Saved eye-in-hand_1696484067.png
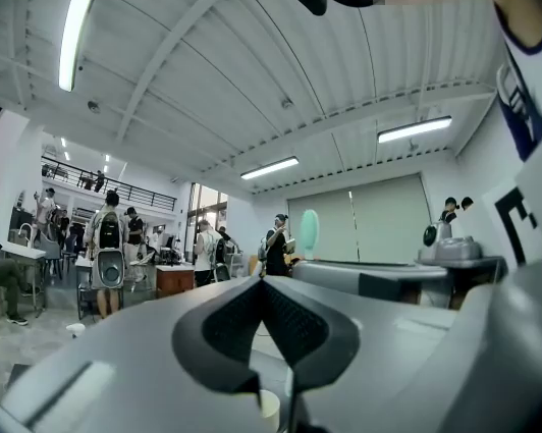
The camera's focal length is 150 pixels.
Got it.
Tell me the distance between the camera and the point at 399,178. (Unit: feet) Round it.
10
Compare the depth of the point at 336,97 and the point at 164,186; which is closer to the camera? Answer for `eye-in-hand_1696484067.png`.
point at 336,97
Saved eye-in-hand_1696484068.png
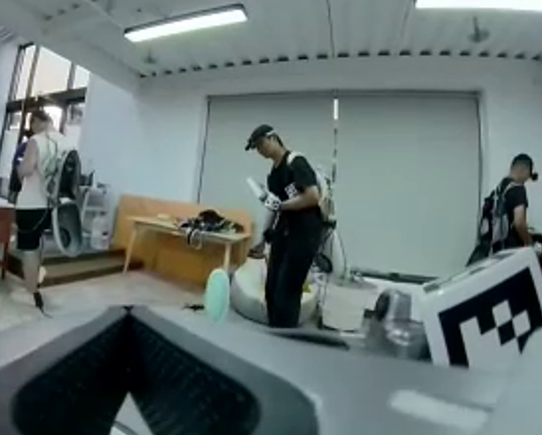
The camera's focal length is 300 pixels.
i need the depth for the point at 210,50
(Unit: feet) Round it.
11
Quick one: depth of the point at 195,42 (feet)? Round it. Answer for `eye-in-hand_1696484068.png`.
10
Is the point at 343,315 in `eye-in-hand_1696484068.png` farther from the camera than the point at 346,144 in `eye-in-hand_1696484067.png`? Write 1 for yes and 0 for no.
1
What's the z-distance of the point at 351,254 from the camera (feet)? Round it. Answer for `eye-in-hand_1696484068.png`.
13
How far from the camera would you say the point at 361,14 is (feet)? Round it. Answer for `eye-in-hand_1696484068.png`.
9
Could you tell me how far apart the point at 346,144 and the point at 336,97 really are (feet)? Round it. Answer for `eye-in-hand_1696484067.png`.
4
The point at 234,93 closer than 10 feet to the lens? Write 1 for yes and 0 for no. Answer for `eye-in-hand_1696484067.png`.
1
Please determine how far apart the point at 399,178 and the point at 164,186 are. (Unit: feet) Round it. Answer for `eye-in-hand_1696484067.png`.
26
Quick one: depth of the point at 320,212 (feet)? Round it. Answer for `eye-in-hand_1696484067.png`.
13
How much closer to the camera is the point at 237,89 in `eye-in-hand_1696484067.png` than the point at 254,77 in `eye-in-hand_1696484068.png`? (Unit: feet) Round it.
8
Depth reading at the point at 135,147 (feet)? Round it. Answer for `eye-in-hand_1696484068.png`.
13
